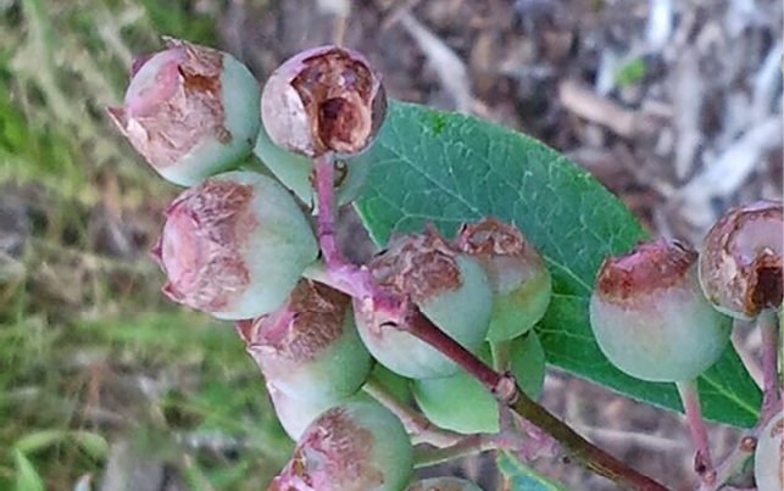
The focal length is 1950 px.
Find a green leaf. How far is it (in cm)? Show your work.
Position in the image: (546, 215)
Endpoints: (389, 116), (755, 419)
Size in pixels = √((755 - 389)² + (419 - 116)²) = 475 px
Actual size ≈ 4.3 cm
Distance = focal length × actual size / size in pixels = 1950 × 4.3 / 475 = 17.7 cm
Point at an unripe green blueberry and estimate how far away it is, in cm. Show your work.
Position in the image: (234, 246)
Endpoints: (162, 268), (309, 223)
Size in pixels = √((309 - 162)² + (268 - 223)²) = 154 px
Actual size ≈ 1.0 cm
Distance = focal length × actual size / size in pixels = 1950 × 1.0 / 154 = 12.7 cm
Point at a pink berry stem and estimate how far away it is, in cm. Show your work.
Position in the image: (329, 244)
Endpoints: (315, 158), (377, 308)
Size in pixels = √((377 - 315)² + (308 - 158)²) = 162 px
Actual size ≈ 1.1 cm
Distance = focal length × actual size / size in pixels = 1950 × 1.1 / 162 = 13.2 cm
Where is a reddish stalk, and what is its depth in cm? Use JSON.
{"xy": [696, 425], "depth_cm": 15.0}
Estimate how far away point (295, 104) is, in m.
0.132
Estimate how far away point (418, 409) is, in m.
0.153
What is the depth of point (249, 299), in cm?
13.3
